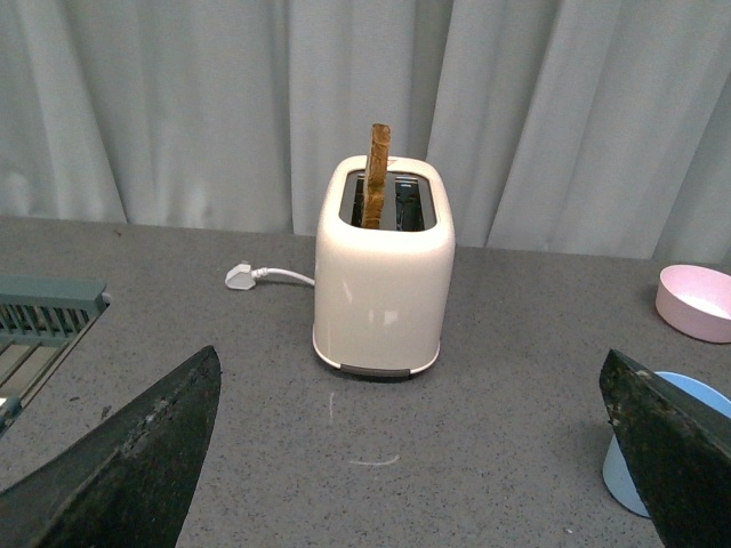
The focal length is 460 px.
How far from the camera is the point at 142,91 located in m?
0.624

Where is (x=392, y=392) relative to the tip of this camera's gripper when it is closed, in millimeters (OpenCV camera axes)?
(17, 94, 359)

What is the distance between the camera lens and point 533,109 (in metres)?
0.579

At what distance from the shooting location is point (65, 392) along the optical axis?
1.441 feet

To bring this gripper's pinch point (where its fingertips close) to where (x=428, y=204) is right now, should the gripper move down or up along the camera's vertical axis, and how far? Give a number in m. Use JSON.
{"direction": "up", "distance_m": 0.094}

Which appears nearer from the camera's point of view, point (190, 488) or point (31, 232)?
point (190, 488)

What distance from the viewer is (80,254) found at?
64.9cm

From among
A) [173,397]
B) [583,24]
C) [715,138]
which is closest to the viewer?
[173,397]

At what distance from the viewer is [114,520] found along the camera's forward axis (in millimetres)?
64

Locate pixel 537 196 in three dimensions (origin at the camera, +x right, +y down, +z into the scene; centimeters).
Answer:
(24.9, -12.2, 65.7)

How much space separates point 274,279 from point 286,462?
0.283 metres

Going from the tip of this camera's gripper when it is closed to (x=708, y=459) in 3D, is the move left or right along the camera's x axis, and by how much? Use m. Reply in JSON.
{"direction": "right", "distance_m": 0.044}

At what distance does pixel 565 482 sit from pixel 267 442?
260 millimetres

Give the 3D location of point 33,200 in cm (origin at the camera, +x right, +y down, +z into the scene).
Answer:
(-52.8, -12.9, 72.0)

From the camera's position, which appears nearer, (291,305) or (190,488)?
(190,488)

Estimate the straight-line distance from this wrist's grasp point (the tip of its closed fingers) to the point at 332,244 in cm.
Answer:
30.0

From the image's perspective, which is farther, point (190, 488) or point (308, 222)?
point (308, 222)

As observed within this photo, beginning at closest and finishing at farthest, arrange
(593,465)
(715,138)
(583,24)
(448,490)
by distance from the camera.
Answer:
1. (448,490)
2. (593,465)
3. (583,24)
4. (715,138)

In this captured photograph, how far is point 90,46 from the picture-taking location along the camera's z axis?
592 millimetres

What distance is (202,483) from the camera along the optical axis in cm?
36.8

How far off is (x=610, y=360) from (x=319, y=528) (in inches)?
12.25

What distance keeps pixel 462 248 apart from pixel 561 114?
23.3 centimetres

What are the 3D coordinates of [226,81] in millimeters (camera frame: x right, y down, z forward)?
(-184, -265, 602)

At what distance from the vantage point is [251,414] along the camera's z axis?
42.8 cm

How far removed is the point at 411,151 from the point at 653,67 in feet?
1.035

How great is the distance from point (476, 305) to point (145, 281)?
437mm

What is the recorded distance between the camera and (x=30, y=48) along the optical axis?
58.2 centimetres
